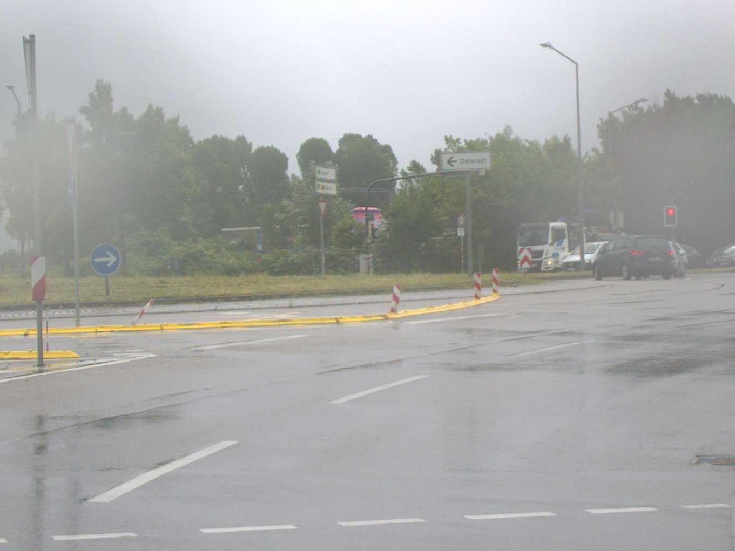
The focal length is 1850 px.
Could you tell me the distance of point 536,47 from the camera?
4507 centimetres

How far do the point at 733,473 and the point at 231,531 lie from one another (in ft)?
13.0

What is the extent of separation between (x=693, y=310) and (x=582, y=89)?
14.5m

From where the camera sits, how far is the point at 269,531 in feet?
31.0

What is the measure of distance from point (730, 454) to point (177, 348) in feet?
37.2

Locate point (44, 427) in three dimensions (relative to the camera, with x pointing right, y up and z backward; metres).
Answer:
(-3.66, -1.72, -20.94)

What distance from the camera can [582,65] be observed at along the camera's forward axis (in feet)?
147

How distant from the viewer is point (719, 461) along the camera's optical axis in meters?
12.5

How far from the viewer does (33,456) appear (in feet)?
68.1

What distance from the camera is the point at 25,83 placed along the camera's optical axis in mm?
20778

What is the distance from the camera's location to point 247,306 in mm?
33175

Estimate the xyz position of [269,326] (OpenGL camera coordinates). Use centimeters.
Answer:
(-148, -77, -2806)

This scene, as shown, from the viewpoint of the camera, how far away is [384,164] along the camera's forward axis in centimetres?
4576

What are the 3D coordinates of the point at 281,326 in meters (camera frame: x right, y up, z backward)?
(-1.30, -0.77, -28.06)

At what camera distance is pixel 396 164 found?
4566cm
